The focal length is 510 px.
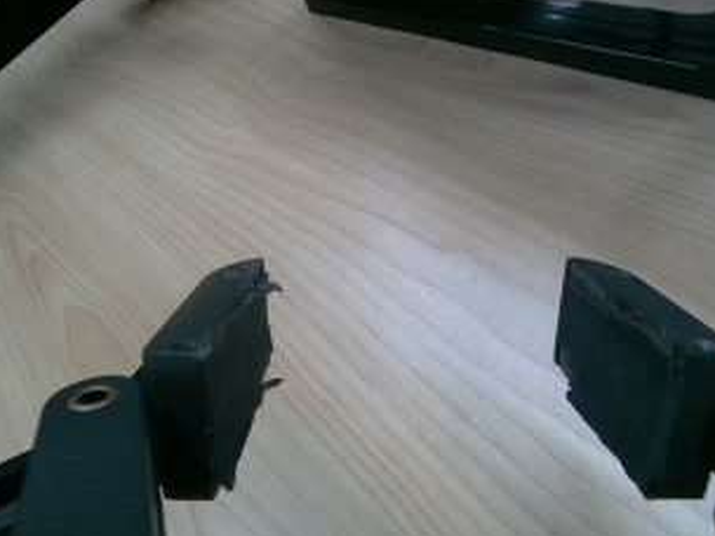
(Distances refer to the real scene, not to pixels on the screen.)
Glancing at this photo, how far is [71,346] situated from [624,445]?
0.247 meters

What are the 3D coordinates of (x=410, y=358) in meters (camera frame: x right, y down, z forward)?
(0.019, 0.032, 0.180)

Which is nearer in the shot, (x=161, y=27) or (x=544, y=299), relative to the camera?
(x=544, y=299)

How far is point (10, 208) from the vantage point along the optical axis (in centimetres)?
33.4

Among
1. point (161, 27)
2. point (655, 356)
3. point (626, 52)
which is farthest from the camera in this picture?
point (161, 27)

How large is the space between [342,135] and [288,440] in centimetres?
14.6

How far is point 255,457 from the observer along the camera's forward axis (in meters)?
0.184

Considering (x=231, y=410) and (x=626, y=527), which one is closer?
(x=231, y=410)

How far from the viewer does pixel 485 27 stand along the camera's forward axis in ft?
0.781

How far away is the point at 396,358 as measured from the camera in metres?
0.183

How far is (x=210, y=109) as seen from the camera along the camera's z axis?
0.307 m

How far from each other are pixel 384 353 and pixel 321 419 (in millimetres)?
32

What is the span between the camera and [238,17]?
1.156 feet

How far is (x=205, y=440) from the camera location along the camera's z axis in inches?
2.80

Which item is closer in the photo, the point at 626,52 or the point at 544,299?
the point at 544,299

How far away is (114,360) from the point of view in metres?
0.233

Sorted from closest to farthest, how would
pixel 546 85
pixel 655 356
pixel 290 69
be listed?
pixel 655 356, pixel 546 85, pixel 290 69

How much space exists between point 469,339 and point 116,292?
0.580 feet

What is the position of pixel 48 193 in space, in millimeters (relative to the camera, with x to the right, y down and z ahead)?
(-195, -47, 327)

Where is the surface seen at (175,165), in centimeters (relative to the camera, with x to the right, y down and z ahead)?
(-10.3, -5.8, 29.2)

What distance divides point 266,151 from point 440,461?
0.585 ft

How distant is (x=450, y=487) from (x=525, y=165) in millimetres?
125

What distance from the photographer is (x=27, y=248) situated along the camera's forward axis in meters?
0.304
